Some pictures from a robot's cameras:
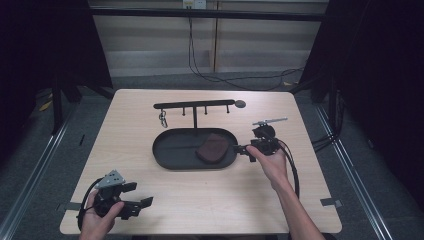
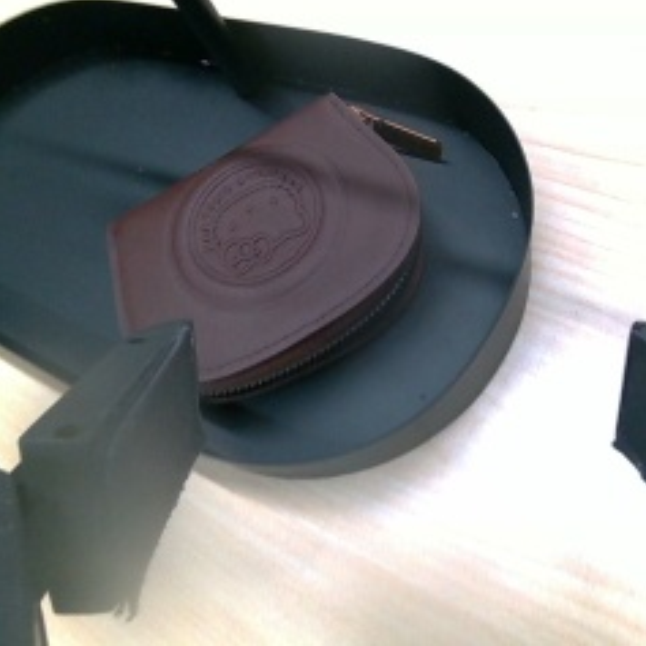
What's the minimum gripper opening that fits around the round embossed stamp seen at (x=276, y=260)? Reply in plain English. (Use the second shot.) The true width of the round embossed stamp seen at (x=276, y=260) is 46 millimetres.
